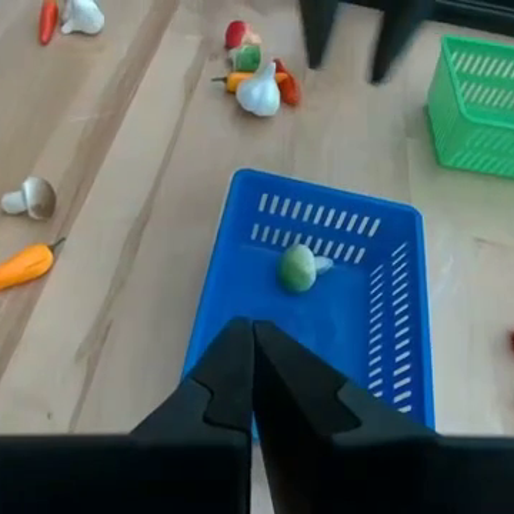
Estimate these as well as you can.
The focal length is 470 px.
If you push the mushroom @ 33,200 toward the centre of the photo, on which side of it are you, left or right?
left
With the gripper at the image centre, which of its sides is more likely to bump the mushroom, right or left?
left
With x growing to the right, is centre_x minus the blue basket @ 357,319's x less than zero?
yes
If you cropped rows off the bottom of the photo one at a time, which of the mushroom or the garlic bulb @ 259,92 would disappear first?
the mushroom
